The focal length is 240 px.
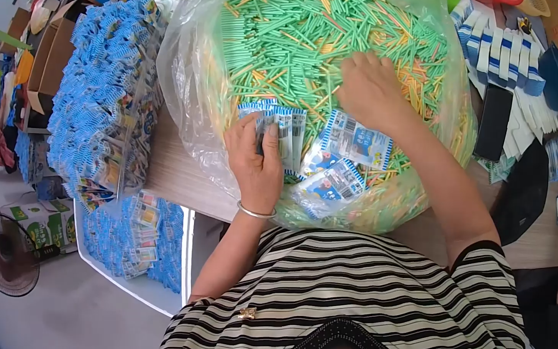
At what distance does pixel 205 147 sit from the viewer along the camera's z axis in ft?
1.252

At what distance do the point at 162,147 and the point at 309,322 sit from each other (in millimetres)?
474

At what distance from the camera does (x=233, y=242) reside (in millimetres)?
338

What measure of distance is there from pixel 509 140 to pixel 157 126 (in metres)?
0.801

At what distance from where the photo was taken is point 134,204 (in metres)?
0.612

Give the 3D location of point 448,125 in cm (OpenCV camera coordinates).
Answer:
(26.5, -7.4, 29.4)

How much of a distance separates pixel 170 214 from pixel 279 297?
55.1 centimetres

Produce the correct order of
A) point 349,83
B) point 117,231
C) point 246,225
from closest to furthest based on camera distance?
point 349,83
point 246,225
point 117,231

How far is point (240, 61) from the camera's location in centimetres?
33.3

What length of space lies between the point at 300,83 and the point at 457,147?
29.0cm

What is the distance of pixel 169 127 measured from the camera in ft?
1.629

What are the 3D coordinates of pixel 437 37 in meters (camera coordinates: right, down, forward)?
(0.271, -0.239, 0.289)

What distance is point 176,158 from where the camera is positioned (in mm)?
497

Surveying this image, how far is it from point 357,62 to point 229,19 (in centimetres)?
21.3

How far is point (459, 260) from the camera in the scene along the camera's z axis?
22.4 centimetres

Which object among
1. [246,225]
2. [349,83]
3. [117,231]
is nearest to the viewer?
[349,83]

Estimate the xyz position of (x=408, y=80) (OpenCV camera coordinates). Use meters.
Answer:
(0.222, -0.162, 0.340)

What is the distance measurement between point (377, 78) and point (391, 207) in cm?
20.3

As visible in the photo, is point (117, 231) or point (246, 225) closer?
point (246, 225)

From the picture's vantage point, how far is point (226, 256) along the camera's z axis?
0.339m

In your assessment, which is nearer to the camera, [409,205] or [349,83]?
[349,83]

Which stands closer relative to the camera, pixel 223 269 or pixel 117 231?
pixel 223 269

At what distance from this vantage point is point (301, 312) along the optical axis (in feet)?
0.656
